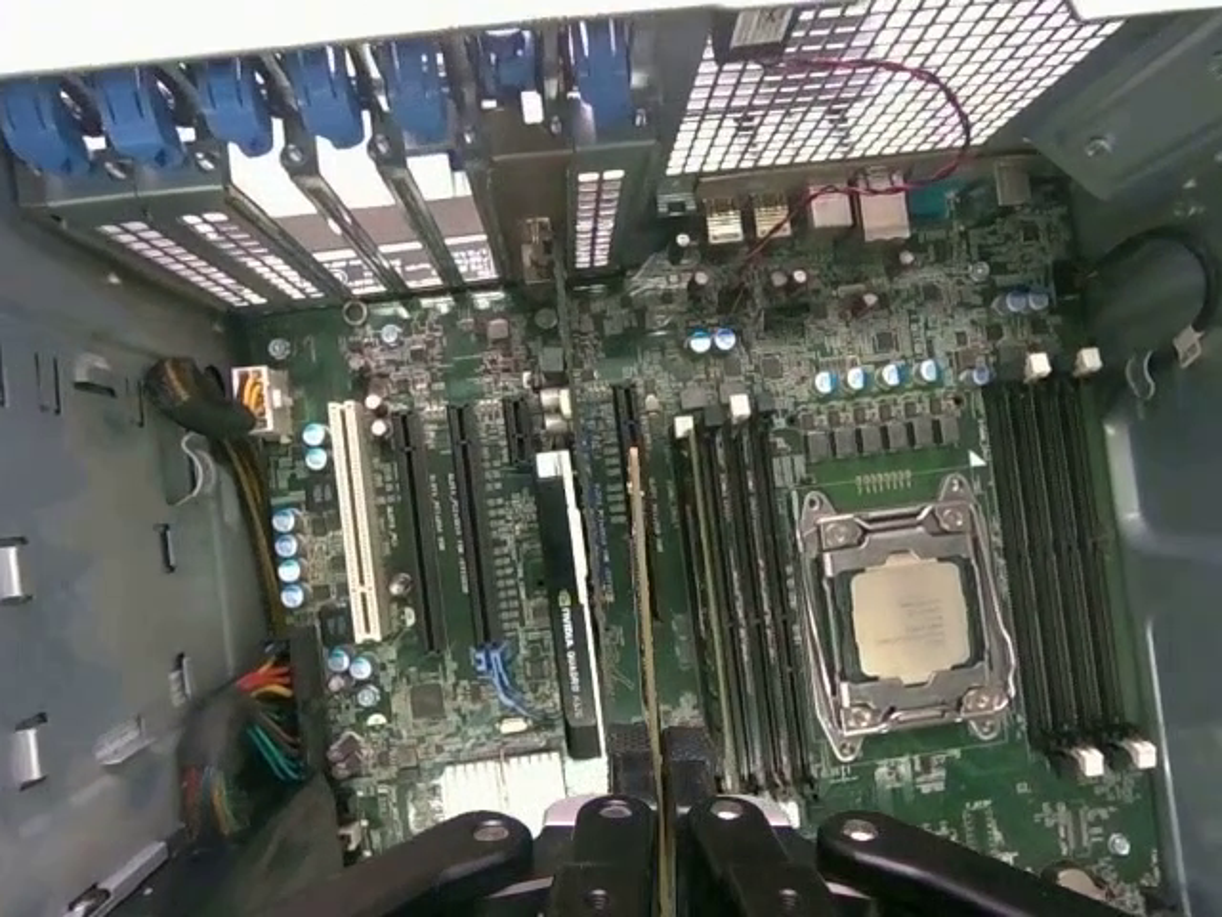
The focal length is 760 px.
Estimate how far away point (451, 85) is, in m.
0.169
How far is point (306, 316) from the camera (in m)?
0.283
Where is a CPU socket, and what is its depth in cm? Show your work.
Position in the image: (907, 623)
Endpoints: (892, 508), (921, 726)
Span in the image = √((921 - 892)² + (726 - 508)²) = 220 px
Real span ≈ 8.3 cm
Depth = focal length × real span / span in the image = 760 × 8.3 / 220 = 28.7 cm
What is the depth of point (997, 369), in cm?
29.0
